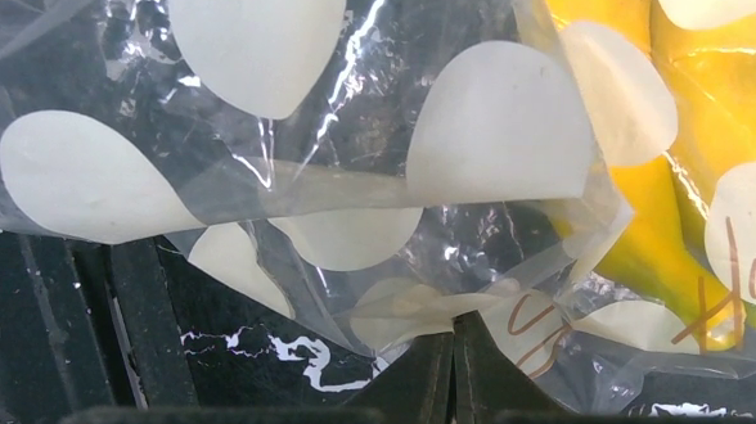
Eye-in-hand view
Is the bag at (301, 122) less than 4 cm away from the gripper tips or not? Answer yes or no.
Answer: No.
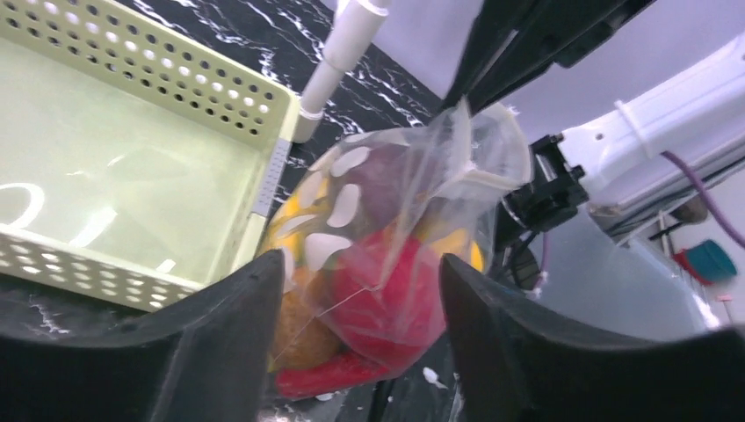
Is the bag at (414, 168) less than 10 cm away from the gripper tips or not? Answer yes or no.
Answer: Yes.
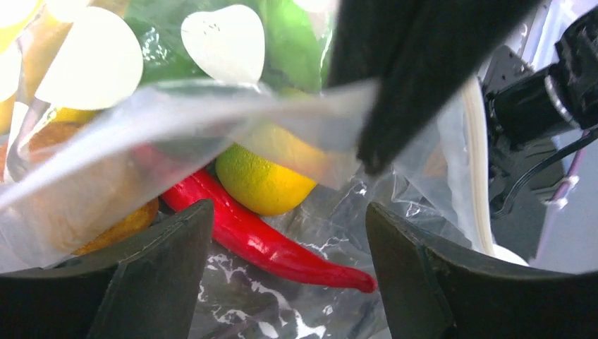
Is the red plastic chilli at (268, 243) less than 1 cm away from the gripper tips or not? Answer yes or no.
Answer: No.
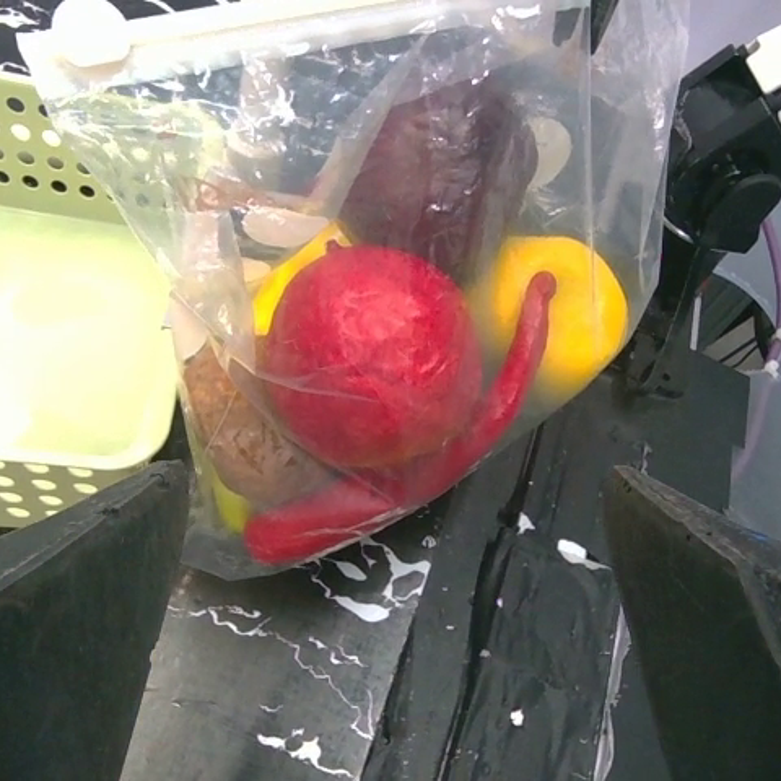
Is the bright red ball at (373, 353) less than 14 cm away from the gripper tips or not? Answer yes or no.
Answer: Yes.
